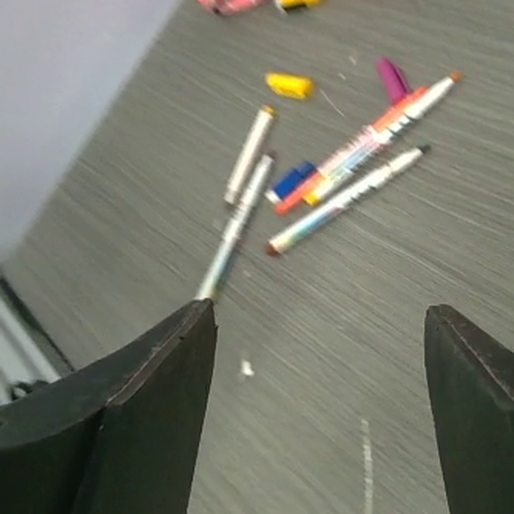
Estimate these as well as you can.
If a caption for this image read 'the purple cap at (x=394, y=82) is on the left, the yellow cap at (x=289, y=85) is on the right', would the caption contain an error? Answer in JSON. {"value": "yes"}
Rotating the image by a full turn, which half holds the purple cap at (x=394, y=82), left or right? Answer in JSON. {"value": "right"}
